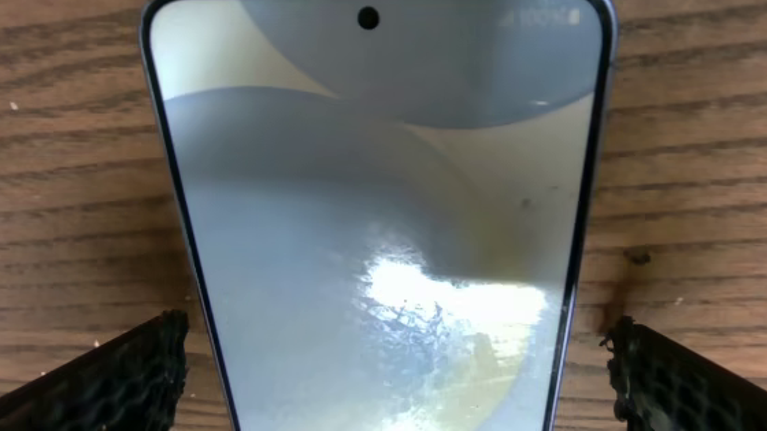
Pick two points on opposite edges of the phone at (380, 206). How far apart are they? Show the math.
True size ≈ 7.7 cm
Edge pixels: (181, 211), (587, 202)
Size in the image = √((587 − 181)² + (211 − 202)²) = 406 px
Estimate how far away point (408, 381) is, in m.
0.099
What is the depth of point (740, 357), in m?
0.101
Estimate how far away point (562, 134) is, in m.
0.076
